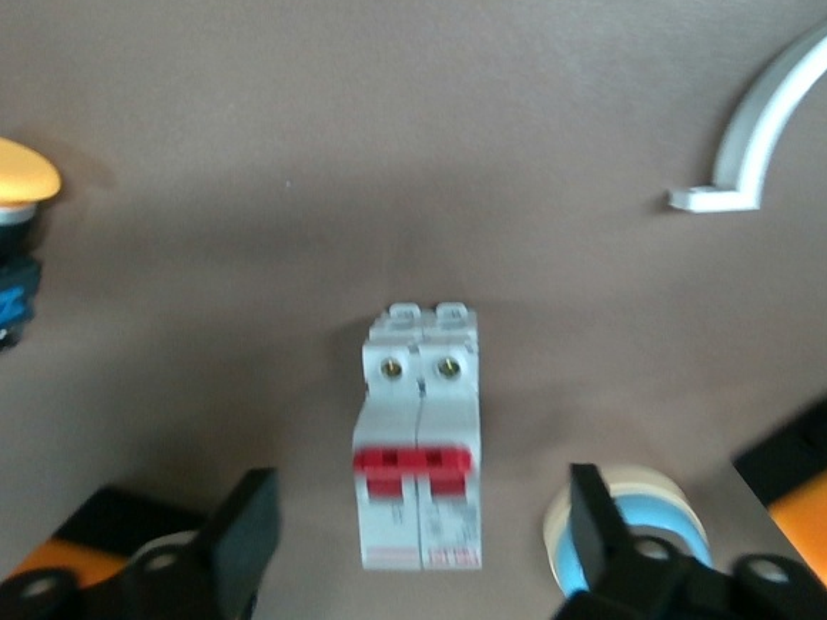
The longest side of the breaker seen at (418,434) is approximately 3 inches.
